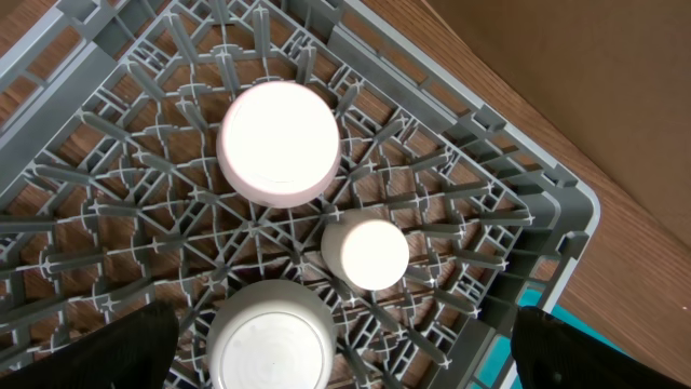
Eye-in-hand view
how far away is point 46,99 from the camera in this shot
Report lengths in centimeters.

29.7

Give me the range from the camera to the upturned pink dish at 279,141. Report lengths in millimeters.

298

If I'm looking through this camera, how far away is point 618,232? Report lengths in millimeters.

475

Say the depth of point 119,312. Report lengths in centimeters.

33.6

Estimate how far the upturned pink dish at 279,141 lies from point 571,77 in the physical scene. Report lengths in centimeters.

33.0

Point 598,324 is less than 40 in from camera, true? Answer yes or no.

yes

